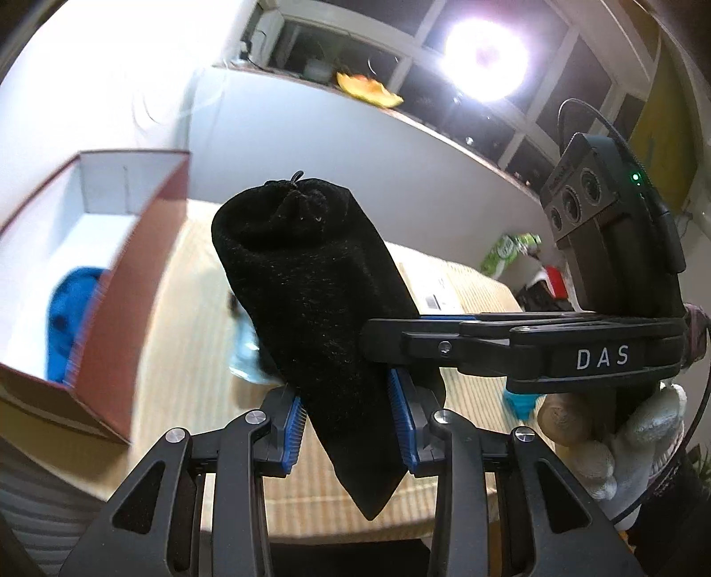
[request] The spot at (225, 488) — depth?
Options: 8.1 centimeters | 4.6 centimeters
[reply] 4.6 centimeters
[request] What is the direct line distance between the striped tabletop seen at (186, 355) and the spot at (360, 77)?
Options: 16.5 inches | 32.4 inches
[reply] 32.4 inches
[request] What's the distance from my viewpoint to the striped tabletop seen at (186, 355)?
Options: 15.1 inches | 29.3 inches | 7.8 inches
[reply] 7.8 inches
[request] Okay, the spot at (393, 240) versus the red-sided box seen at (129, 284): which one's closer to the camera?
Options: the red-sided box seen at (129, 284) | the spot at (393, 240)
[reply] the red-sided box seen at (129, 284)
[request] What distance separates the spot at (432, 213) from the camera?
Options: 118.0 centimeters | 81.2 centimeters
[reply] 81.2 centimeters
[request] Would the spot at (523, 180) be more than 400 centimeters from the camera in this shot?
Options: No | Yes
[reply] No
